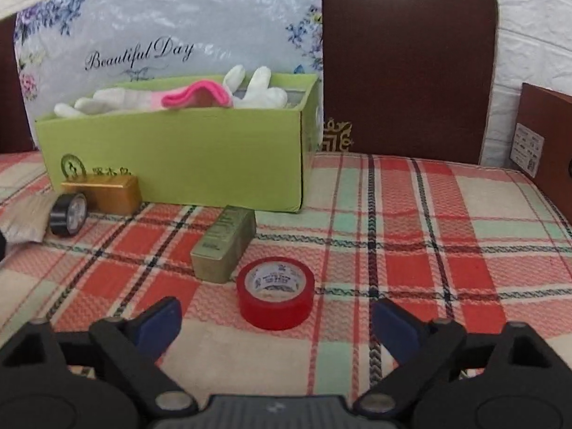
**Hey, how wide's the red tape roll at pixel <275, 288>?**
approximately 0.043 metres

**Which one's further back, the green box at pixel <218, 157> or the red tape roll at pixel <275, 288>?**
the green box

